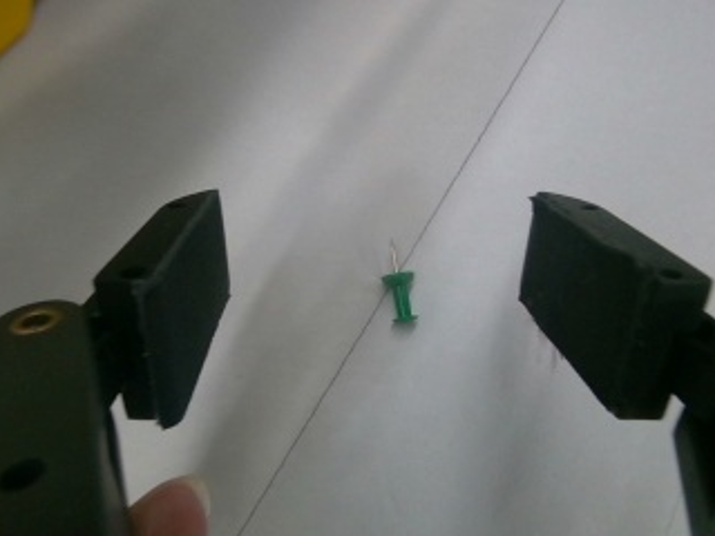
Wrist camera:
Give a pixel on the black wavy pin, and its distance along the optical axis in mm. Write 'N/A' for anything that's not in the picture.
N/A
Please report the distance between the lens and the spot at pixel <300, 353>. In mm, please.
Its depth is about 127 mm.
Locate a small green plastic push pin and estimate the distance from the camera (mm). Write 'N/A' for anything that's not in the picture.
<403, 298>, 132 mm
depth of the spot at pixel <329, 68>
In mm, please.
Somewhere near 153 mm.
